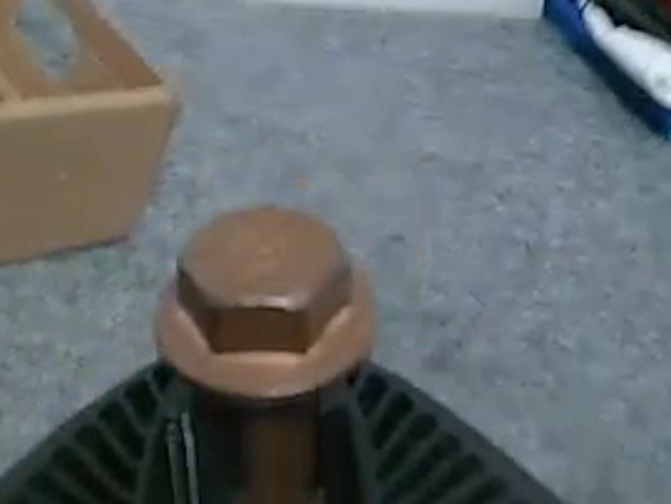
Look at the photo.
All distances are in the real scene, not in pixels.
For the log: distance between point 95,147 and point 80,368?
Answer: Taking depth into account, point 95,147 and point 80,368 are 2.9 in apart.
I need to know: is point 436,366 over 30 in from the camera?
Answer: no
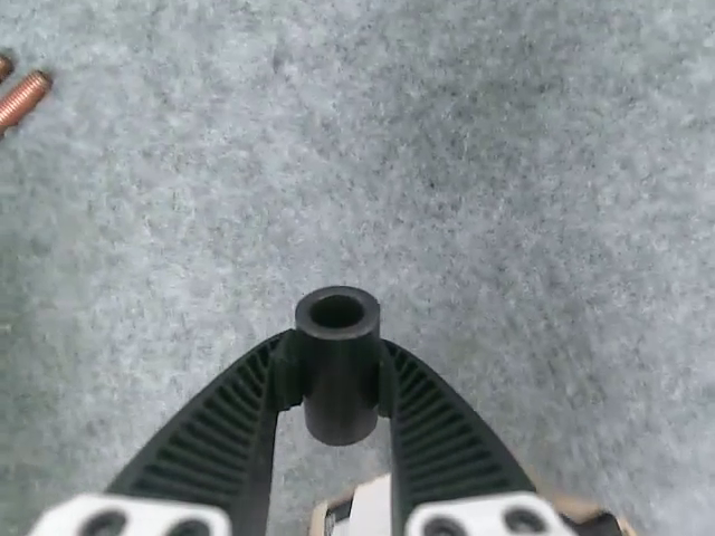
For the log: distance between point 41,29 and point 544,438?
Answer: Taking depth into account, point 41,29 and point 544,438 are 11.1 in apart.
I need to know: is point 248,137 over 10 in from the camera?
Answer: no
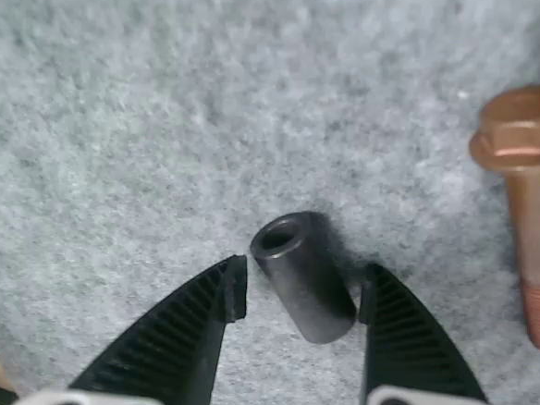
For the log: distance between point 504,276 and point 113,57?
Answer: Taking depth into account, point 504,276 and point 113,57 are 4.6 in apart.
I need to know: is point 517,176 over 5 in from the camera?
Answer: no
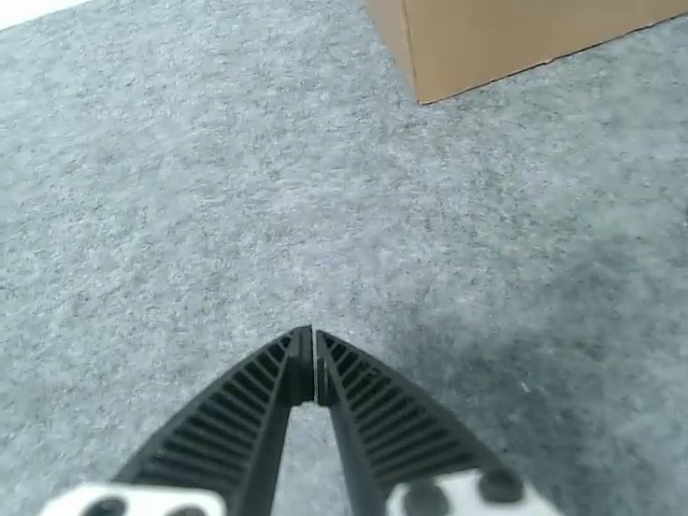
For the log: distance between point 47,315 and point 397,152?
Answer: Taking depth into account, point 47,315 and point 397,152 are 7.4 in apart.
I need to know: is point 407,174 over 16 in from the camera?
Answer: no
